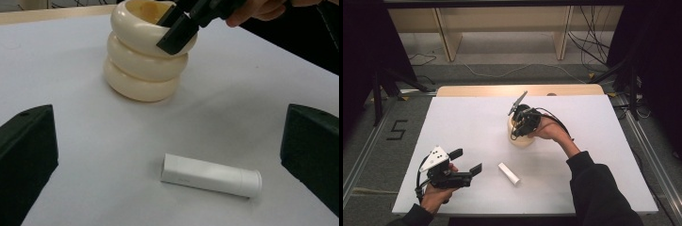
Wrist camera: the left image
closest to lens, the cream ribbed pot at (146, 56) or the tube at (212, 175)	the tube
grip width for the tube at (212, 175)	2.5 cm
Euclidean the tube at (212, 175)–the cream ribbed pot at (146, 56)	14.2 cm
the tube at (212, 175) end-to-end length	9.1 cm
